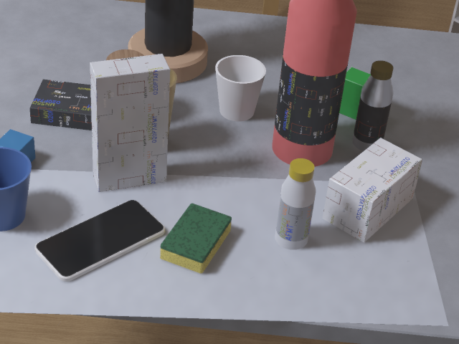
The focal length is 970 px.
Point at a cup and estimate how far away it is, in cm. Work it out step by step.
Position in the image: (237, 94)
Endpoints: (226, 118), (244, 56)
Span in the image = sqrt((244 - 226)^2 + (118 - 56)^2) = 65 px
Real span: about 9.6 cm
Distance = focal length * real span / span in the image = 970 * 9.6 / 65 = 143.3 cm
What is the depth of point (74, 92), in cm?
142.2
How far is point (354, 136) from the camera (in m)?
1.411
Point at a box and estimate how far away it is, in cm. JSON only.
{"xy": [62, 104], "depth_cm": 139.7}
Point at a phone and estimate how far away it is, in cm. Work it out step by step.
Position in the image: (99, 240)
Endpoints: (47, 264), (153, 215)
Span in the image = sqrt((153 - 47)^2 + (264 - 215)^2) = 117 px
Real span: about 15.5 cm
Distance = focal length * real span / span in the image = 970 * 15.5 / 117 = 128.5 cm
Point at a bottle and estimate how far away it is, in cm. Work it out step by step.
Position in the image: (296, 206)
Endpoints: (280, 201), (312, 206)
Span in the image = sqrt((312 - 280)^2 + (206 - 201)^2) = 32 px
Real span: about 4.1 cm
Distance = focal length * real span / span in the image = 970 * 4.1 / 32 = 124.3 cm
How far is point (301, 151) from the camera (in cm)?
135.2
